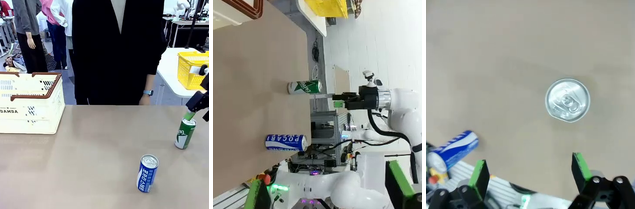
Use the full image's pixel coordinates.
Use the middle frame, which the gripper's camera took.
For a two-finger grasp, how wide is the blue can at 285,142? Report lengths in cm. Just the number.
5.1
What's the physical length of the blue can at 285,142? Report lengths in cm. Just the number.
13.7
